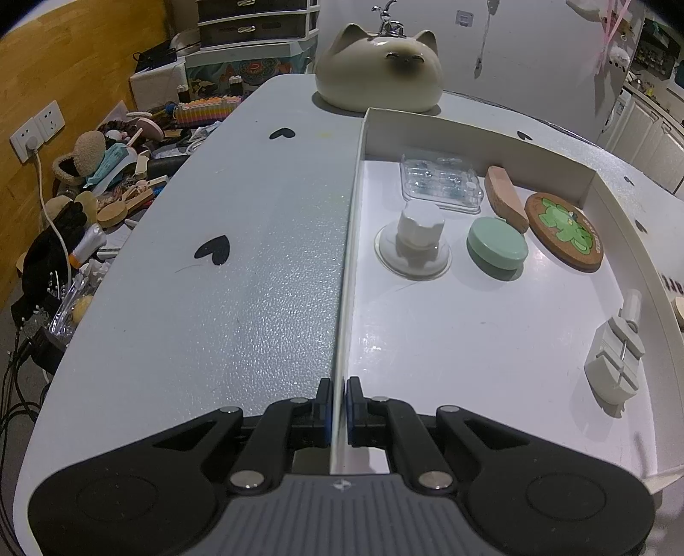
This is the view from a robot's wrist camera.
Input: Could you figure out which of the point at (x=527, y=97) and the point at (x=172, y=64) is farther away?
A: the point at (x=527, y=97)
B: the point at (x=172, y=64)
Output: A
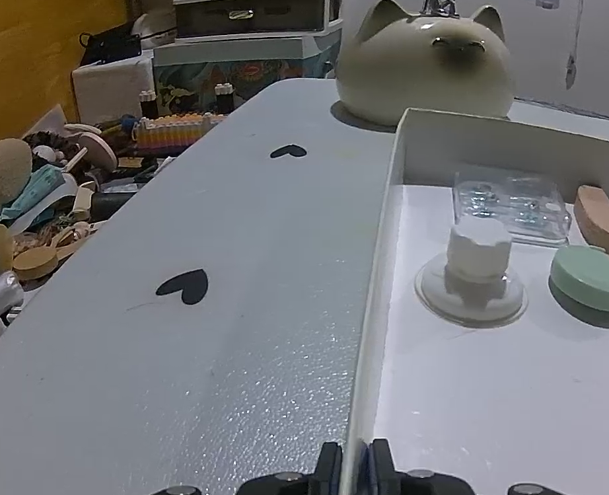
Input: Could you figure out which of the point at (x=224, y=413) and the point at (x=586, y=174) is farther away?
A: the point at (x=224, y=413)
B: the point at (x=586, y=174)
Output: B
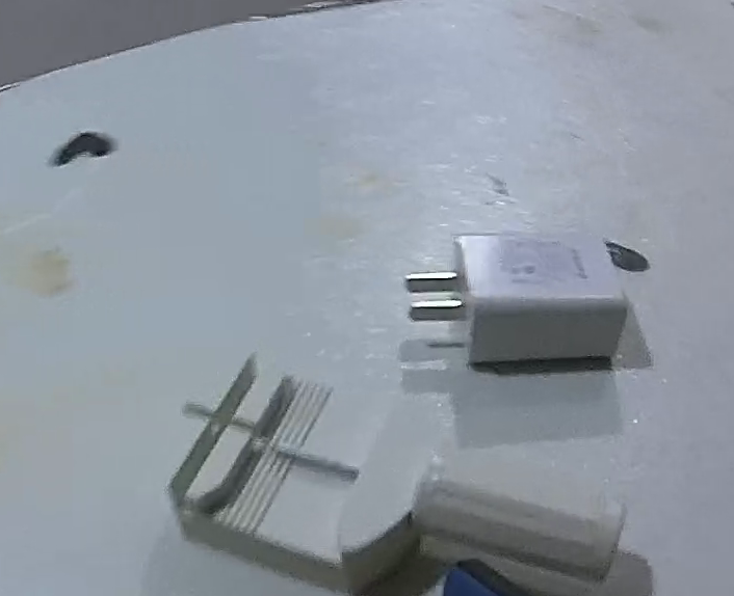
Input: Could you figure out which of the point at (x=215, y=247) and the point at (x=715, y=579) is farther away?
A: the point at (x=215, y=247)
B: the point at (x=715, y=579)
Output: A
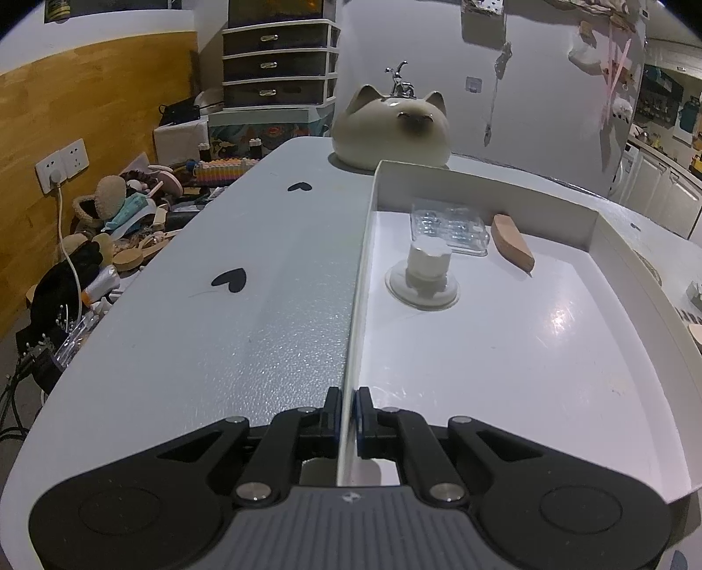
Input: Could you figure out which of the point at (x=172, y=130) and the point at (x=290, y=349) is farther away?
A: the point at (x=172, y=130)
B: the point at (x=290, y=349)
Output: A
